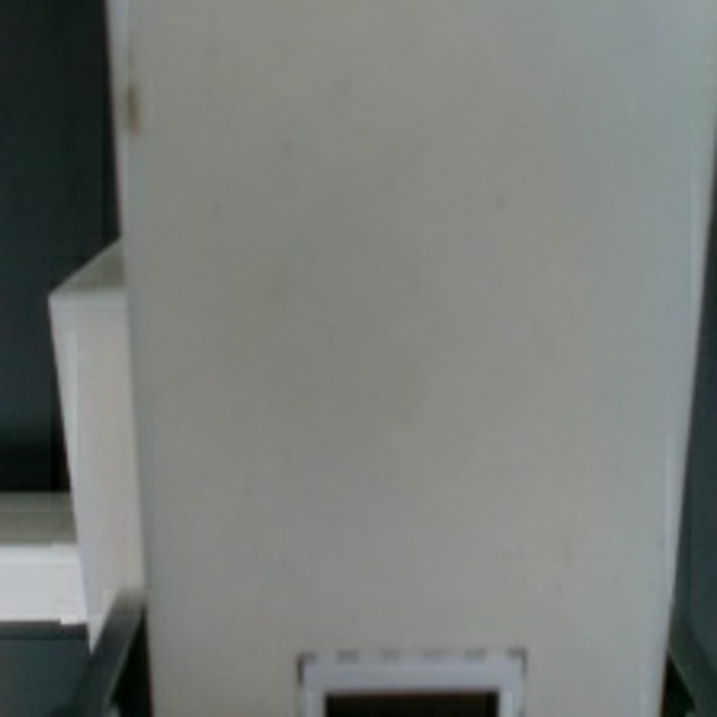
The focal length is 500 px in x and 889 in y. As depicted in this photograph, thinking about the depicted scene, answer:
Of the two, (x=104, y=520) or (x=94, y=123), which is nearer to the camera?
(x=104, y=520)

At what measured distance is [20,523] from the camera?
21.8cm

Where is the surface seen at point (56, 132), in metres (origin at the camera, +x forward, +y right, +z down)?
(0.215, -0.130, -0.052)

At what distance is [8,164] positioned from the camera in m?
0.22

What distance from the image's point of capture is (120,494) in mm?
98

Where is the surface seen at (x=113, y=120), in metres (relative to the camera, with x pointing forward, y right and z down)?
(0.215, -0.106, -0.056)

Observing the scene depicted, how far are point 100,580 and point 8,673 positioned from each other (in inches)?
7.93

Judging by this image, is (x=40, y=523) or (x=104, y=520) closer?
(x=104, y=520)

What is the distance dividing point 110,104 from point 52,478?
0.10 m

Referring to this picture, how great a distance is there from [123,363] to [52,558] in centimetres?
14.9

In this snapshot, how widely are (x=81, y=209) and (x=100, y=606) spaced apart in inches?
5.97

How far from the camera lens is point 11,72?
0.692 feet

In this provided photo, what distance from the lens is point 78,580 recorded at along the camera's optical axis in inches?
8.31

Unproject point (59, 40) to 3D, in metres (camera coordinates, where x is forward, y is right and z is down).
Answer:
(0.209, -0.126, -0.073)

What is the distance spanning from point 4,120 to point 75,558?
4.26 inches

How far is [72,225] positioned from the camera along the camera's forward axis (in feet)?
0.72

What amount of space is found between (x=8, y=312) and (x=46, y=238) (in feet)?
0.09

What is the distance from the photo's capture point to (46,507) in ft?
0.74

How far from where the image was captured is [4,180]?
217 millimetres

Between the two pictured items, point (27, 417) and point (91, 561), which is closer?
point (91, 561)

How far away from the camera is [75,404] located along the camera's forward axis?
95 mm
